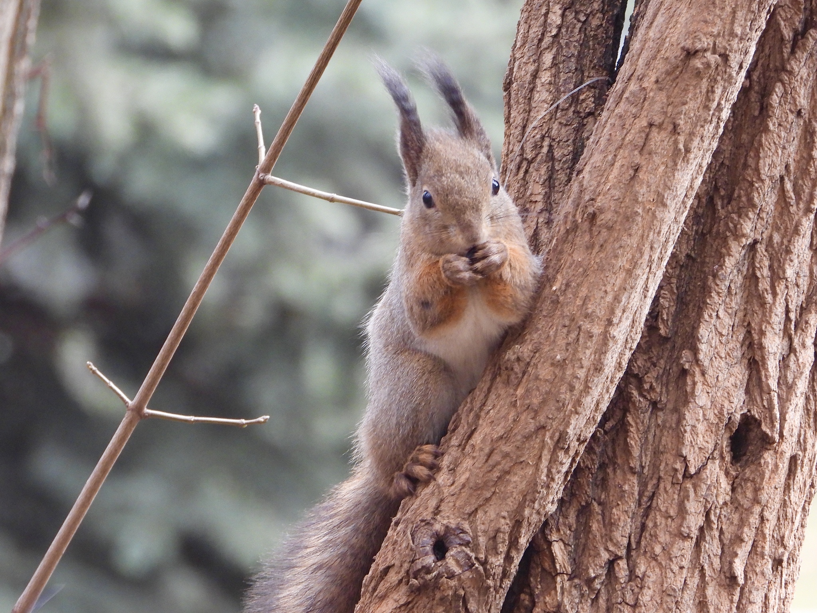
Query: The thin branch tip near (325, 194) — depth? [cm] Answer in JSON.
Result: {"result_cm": 59}
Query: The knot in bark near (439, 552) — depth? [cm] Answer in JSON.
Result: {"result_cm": 59}
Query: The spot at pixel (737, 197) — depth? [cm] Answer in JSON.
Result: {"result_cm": 64}
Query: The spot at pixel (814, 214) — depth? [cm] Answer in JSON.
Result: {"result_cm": 64}
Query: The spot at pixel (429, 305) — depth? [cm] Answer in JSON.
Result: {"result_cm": 66}
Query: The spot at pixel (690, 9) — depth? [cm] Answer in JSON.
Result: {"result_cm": 60}
